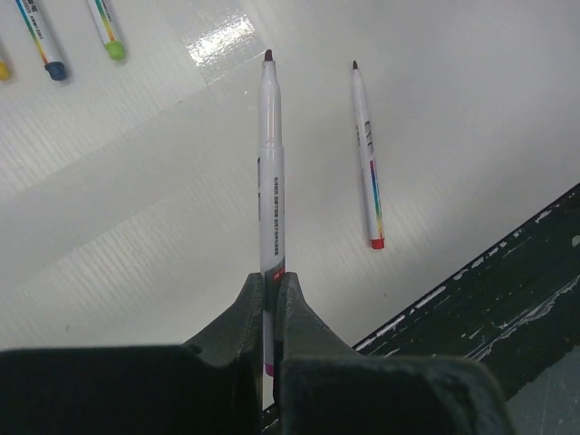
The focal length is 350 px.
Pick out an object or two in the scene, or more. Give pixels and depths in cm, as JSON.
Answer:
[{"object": "whitish pen", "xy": [271, 181], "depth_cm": 13.1}]

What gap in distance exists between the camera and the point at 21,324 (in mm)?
222

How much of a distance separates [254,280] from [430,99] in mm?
210

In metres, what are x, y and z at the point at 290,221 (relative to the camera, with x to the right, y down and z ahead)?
(-0.003, 0.001, 0.249)

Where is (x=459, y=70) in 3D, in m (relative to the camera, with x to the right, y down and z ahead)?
(0.125, -0.115, 0.266)

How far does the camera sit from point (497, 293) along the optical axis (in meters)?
0.280

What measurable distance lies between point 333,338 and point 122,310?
0.197m

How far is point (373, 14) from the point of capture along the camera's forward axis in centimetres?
25.2

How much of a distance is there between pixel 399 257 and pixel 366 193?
5.6 centimetres

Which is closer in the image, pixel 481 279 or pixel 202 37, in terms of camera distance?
pixel 202 37

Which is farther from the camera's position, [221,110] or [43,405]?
[221,110]

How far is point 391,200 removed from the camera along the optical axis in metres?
0.261

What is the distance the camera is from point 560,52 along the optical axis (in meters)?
0.281

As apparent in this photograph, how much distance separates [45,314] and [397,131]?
0.886 ft

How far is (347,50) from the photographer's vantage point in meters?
0.250

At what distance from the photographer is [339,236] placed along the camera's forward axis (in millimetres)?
256

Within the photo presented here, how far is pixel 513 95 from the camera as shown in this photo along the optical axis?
10.86 inches

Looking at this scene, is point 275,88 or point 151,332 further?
point 151,332
